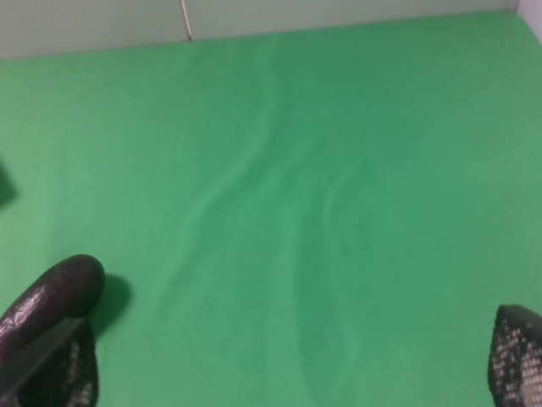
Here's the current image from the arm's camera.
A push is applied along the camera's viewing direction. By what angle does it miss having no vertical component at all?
49°

